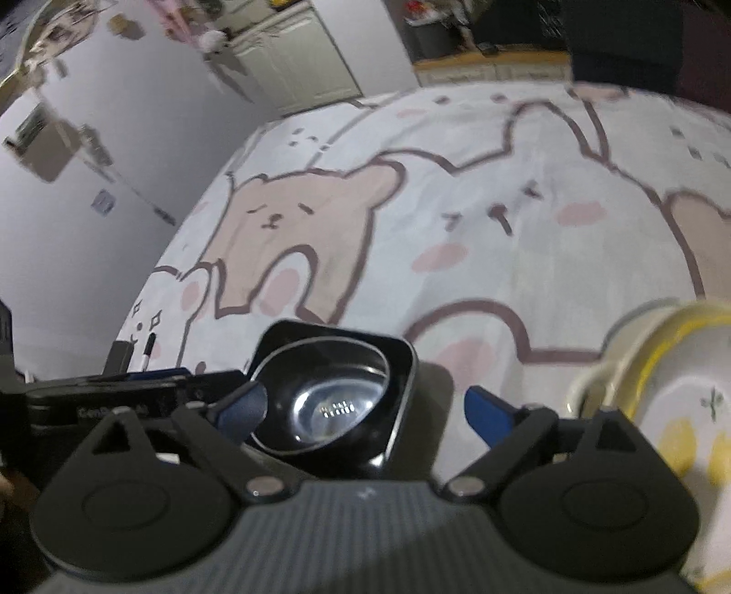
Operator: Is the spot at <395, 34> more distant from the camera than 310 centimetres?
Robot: No.
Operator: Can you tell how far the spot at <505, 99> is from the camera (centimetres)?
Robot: Approximately 38.2 centimetres.
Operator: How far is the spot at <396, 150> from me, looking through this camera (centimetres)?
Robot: Approximately 41.2 centimetres.
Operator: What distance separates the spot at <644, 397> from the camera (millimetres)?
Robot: Approximately 170 millimetres.
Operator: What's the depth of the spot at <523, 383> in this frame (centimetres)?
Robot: Approximately 21.9 centimetres.
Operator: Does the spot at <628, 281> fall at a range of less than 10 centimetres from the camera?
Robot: No.
